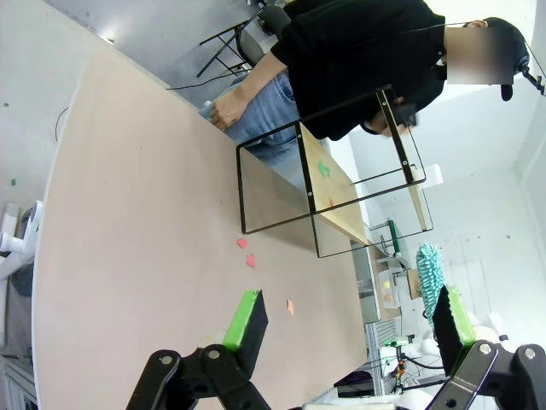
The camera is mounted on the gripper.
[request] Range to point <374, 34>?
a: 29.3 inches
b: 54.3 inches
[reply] a
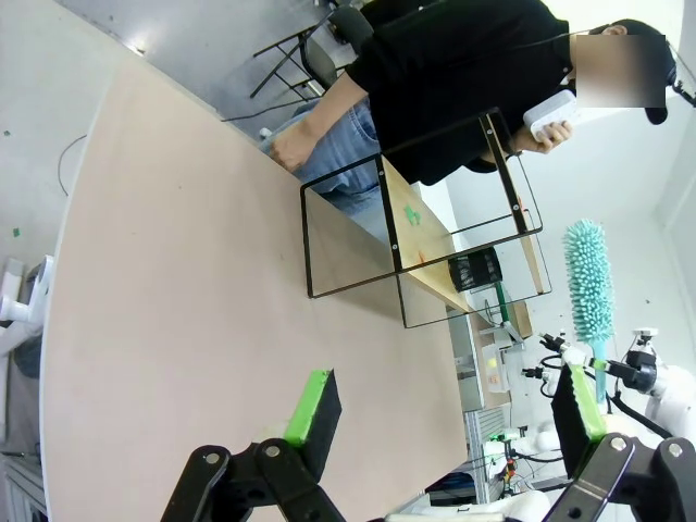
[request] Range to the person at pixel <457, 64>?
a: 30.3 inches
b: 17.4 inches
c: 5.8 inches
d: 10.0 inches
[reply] a
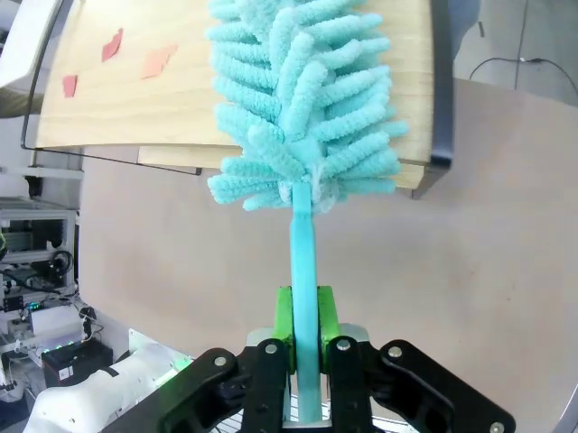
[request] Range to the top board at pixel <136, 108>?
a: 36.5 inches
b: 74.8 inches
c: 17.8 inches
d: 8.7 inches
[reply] d
